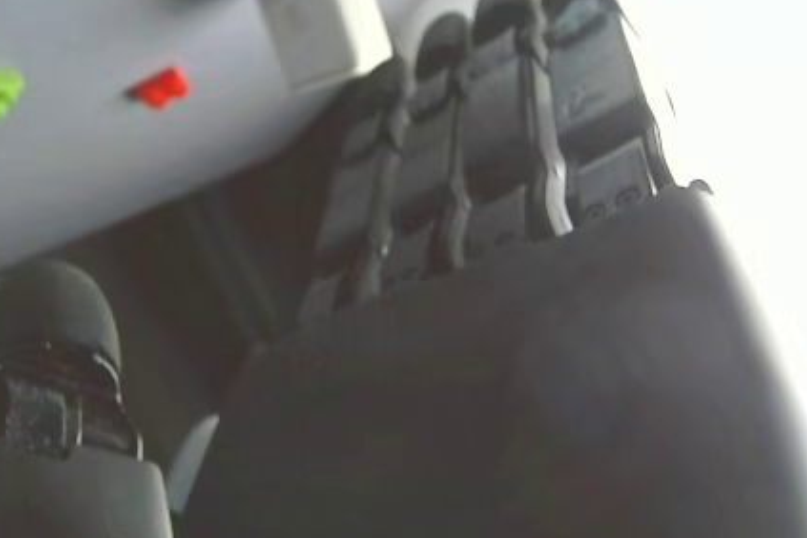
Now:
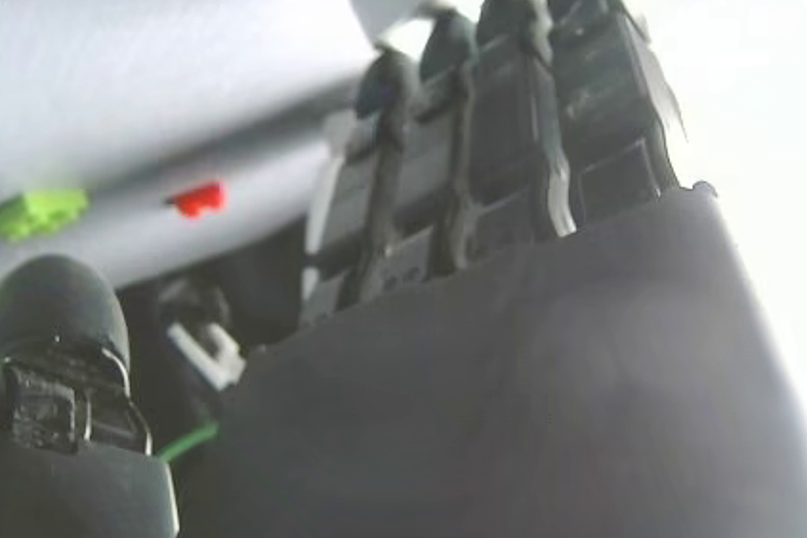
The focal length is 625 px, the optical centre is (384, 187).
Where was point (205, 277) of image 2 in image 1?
[230, 194]
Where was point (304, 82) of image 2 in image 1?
out of view
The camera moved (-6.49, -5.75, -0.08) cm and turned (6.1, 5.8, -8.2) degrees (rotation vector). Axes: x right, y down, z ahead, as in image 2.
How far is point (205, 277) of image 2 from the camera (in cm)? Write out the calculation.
In image 1: (230, 194)
Lens distortion: small
Without the rotation = (230, 194) rotated by (-6.1, -5.8, 8.2) degrees = (156, 234)
Shift in x = 156 - 205 = -49 px
Pixels from centre = 156 - 384 = -228 px
Depth = (focal length * move right - pixels from centre * move ahead) / shift = (625 * (-6.49) - (-228) * (-0.08)) / (-49) = (-4056.25 - 18.24) / (-49) = -4074.49 / (-49) = 83.2 cm
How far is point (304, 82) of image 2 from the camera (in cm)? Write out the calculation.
In image 1: out of view, so can't triangulate
Depth by eye: about 30.6 cm
